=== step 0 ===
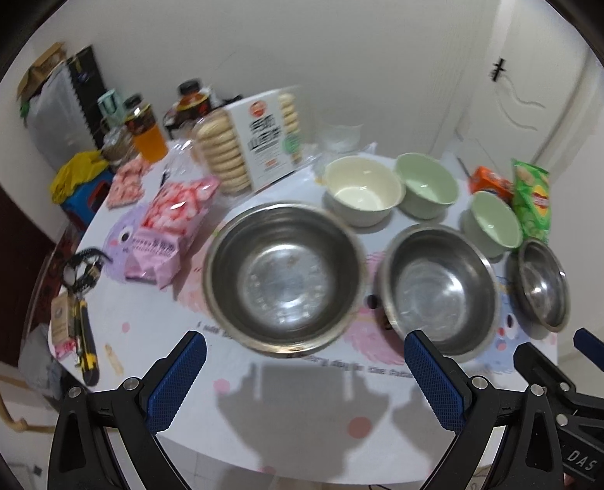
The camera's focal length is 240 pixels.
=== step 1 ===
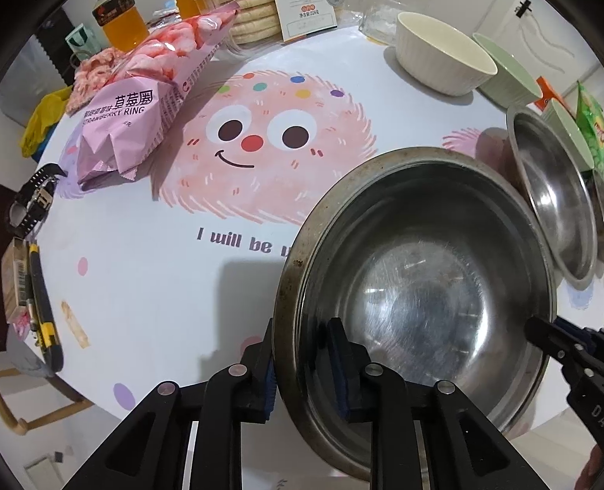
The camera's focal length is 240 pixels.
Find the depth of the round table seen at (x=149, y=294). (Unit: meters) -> 0.140 metres
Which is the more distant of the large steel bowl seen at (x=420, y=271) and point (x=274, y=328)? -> The large steel bowl seen at (x=420, y=271)
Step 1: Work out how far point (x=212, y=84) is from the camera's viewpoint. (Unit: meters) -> 0.180 metres
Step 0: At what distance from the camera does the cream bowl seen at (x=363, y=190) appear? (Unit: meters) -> 0.451 metres
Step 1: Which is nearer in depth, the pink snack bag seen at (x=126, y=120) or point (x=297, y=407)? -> Point (x=297, y=407)
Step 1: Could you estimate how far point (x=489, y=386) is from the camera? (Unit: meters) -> 0.105 metres
